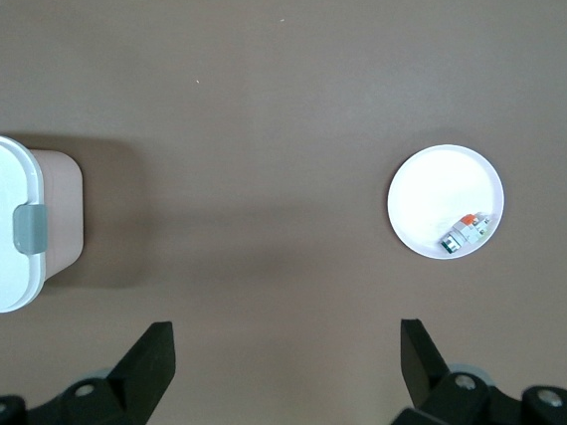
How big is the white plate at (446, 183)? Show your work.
Actual size ≈ 18.4 cm
Edge pixels: (388, 202), (503, 202)
Size in the image = 503 − 388 = 115 px
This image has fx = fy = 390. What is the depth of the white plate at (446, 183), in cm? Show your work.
Depth = focal length × actual size / size in the image = 390 × 18.4 / 115 = 62.4 cm
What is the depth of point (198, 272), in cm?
65.9
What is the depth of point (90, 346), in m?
0.680
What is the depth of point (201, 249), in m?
0.655
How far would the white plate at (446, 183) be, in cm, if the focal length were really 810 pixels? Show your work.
Depth = focal length × actual size / size in the image = 810 × 18.4 / 115 = 129.6 cm
